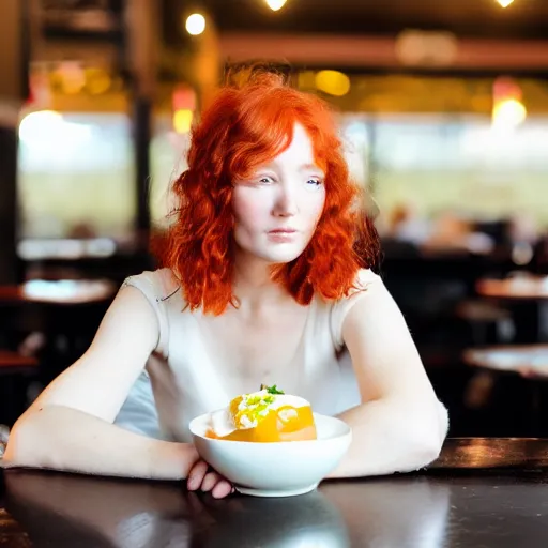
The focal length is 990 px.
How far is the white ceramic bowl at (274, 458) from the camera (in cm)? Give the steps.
Edge pixels: (194, 443), (350, 442)
True size ≈ 21.8 cm
Size in the image = √((350 − 194)² + (443 − 442)²) = 156 px
Depth = focal length × true size ÷ size in the image = 990 × 21.8 ÷ 156 = 138.3 cm
